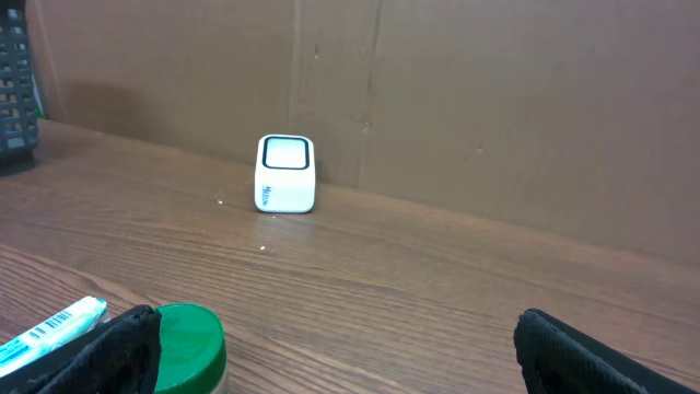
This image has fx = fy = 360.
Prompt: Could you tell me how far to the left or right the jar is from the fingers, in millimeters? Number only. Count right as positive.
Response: -81

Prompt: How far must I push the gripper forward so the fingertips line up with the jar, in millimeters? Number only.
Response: 57

